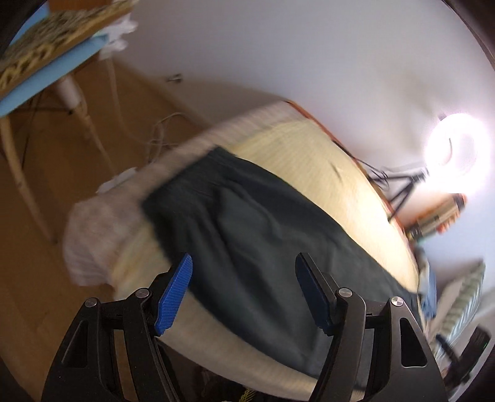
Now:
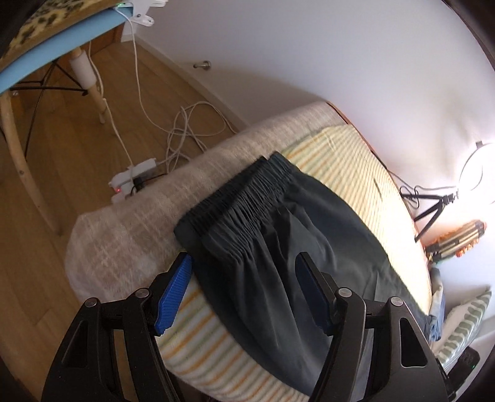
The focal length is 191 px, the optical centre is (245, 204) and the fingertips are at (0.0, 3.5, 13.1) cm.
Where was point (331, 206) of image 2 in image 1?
[268, 182]
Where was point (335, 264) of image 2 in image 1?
[279, 232]
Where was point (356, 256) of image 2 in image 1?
[305, 227]
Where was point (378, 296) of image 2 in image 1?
[337, 264]
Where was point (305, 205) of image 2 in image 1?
[242, 182]
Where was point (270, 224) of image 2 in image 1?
[209, 196]
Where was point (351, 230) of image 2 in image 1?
[290, 201]
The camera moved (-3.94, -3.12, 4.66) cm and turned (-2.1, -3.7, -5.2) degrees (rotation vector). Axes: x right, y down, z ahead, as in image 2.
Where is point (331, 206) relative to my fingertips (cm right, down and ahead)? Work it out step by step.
In image 1: (268, 182)
Lens distortion: too large to triangulate
Estimated depth ≈ 16.8 cm
Right of the camera ≈ 8.2 cm
Down from the camera ≈ 0.2 cm
Offset = (right, down, depth) - fingertips = (8.2, 0.2, 16.8) - (0.0, 3.5, 13.1) = (8.2, -3.3, 3.7) cm
Would the fingertips close on that exact spot? no
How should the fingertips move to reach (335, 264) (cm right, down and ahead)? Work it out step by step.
In image 1: (279, 232)
Lens distortion: too large to triangulate
Estimated depth ≈ 16.5 cm
Right of the camera ≈ 8.9 cm
Down from the camera ≈ 5.9 cm
Offset = (right, down, depth) - fingertips = (8.9, 5.9, 16.5) - (0.0, 3.5, 13.1) = (8.9, 2.4, 3.4) cm
Would the fingertips close on that exact spot? no
